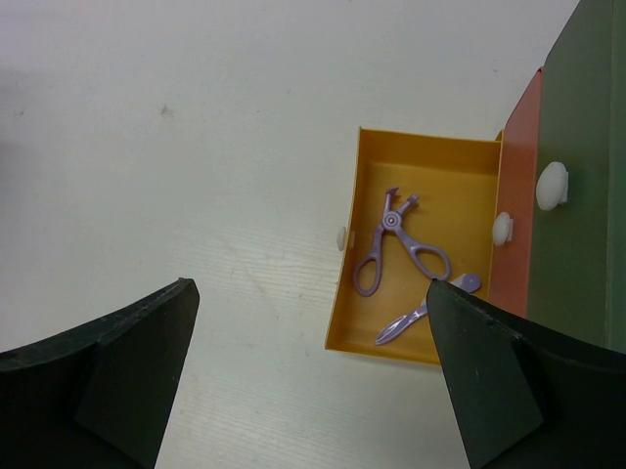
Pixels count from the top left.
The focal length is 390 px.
<question>Would shoving the round white knob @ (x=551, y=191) rightward bring it closer to the middle of the picture?</question>
<answer>no</answer>
<question>Pulling the round white knob to centre it in the picture: is the trailing edge its right or left side?</question>
<answer>right</answer>
<question>With col = 1 - int(2 * x / width), which index would the yellow tray @ (x=451, y=171) get, column 1 or column 0?</question>
<answer>column 0</answer>
